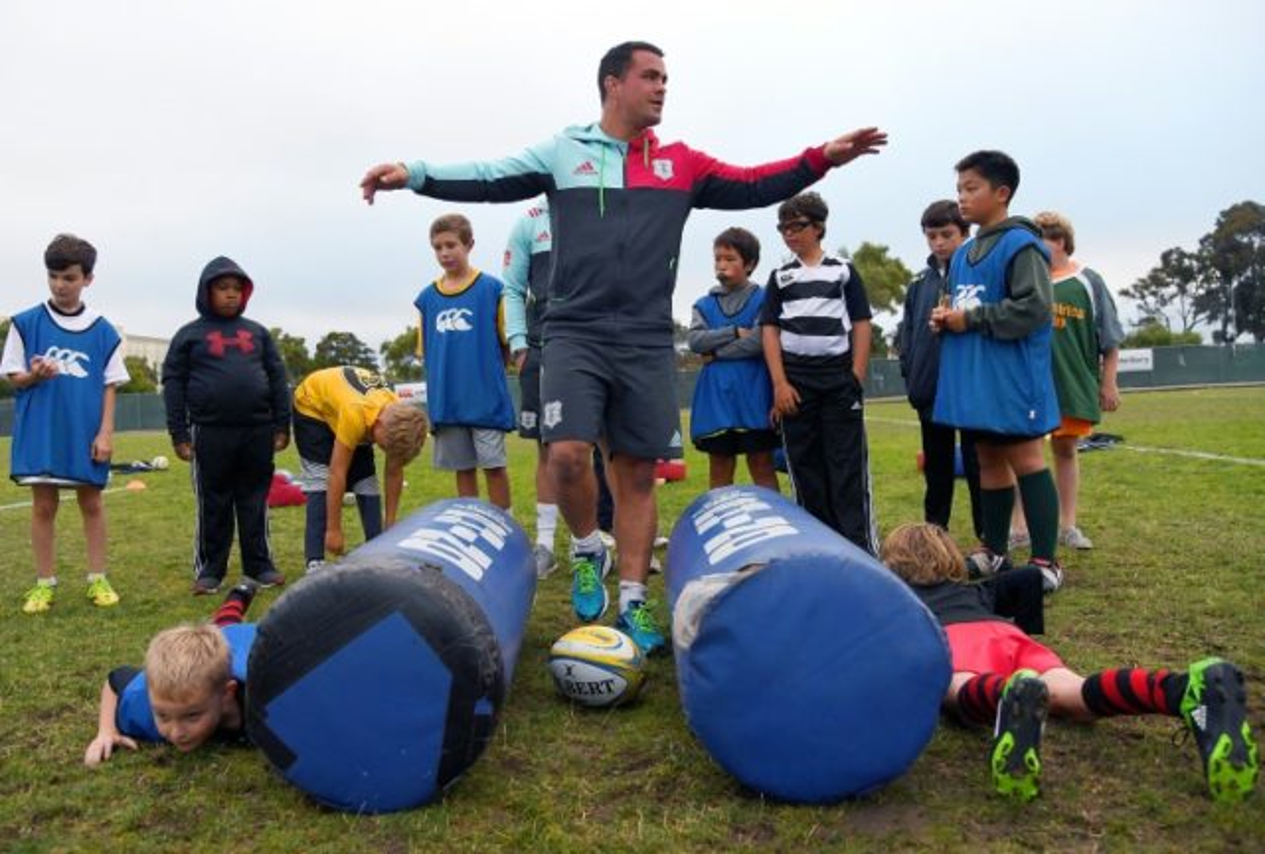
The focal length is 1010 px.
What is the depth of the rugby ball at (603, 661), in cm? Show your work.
Edge pixels: (548, 666), (645, 666)
True span ≈ 33.0 cm
Apparent span = 645 - 548 = 97 px
Distance = focal length * true span / apparent span = 1010 * 33.0 / 97 = 343.6 cm
